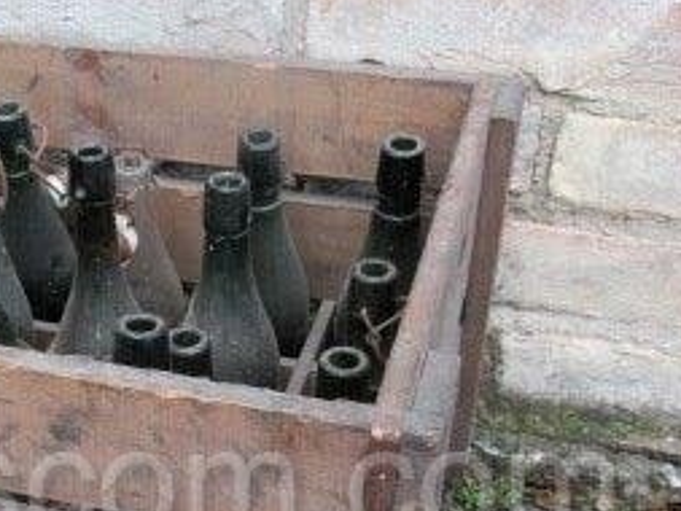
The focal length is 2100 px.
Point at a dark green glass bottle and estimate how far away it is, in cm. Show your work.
Pixel: (273, 240)
Opposite edges: (254, 130), (292, 353)
Span in pixels = sqrt((292 - 254)^2 + (353 - 130)^2) = 226 px
Actual span ≈ 14.7 cm
Distance from the camera = focal length * actual span / span in pixels = 2100 * 14.7 / 226 = 136.6 cm
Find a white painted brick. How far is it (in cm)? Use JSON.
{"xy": [539, 33], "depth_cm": 139.9}
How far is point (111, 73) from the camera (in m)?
1.384
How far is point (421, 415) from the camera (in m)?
1.074
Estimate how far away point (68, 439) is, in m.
1.141
